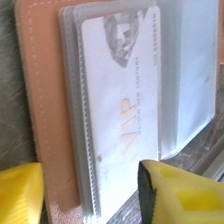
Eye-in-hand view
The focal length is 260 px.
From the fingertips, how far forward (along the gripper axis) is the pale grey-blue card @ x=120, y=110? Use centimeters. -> 2.6cm
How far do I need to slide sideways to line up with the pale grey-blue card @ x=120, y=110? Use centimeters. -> 1.3cm right
